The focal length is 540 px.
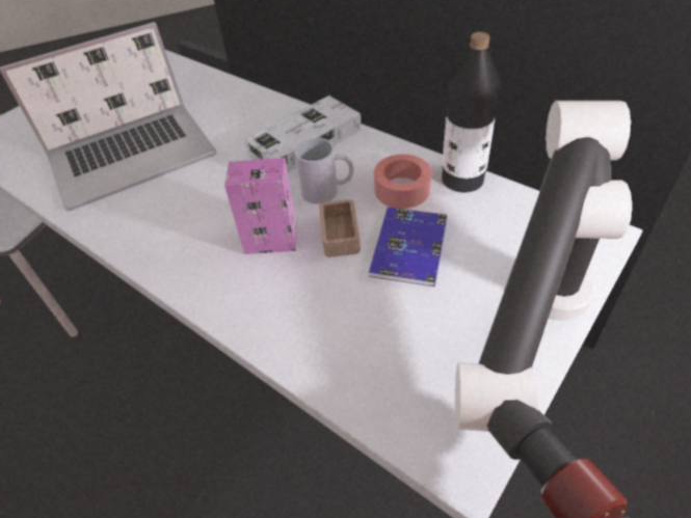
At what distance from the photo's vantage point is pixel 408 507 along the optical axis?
4.843 ft

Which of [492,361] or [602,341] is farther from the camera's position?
[602,341]

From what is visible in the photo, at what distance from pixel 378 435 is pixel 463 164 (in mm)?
542

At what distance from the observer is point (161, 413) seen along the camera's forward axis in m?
1.697

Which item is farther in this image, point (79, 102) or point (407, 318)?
point (79, 102)

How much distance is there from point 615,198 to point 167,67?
41.18 inches

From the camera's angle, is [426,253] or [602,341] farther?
[602,341]

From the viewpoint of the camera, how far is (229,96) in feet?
4.613

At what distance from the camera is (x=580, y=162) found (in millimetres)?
737

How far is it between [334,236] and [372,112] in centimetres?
77.1

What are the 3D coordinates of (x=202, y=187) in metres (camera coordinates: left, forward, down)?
(0.310, 1.165, -0.155)

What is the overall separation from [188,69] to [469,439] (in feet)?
4.103

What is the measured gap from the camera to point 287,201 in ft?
3.074

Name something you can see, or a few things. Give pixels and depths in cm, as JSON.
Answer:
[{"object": "book", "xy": [408, 246], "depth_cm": 99.7}, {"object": "laptop", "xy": [107, 114], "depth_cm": 128.3}, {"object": "mug", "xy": [320, 171], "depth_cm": 104.5}]

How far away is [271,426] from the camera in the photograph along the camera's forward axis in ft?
5.410

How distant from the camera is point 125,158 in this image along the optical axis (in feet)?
4.037

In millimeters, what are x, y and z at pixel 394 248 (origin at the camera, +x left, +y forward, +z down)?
(-89, 996, -19)

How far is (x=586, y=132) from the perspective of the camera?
745 mm
